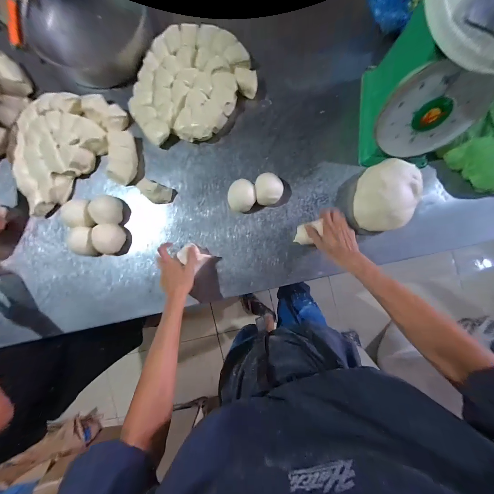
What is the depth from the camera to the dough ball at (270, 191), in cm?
54.6
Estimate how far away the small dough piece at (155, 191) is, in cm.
55.3
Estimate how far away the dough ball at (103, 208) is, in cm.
56.4
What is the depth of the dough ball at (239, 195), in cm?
54.6
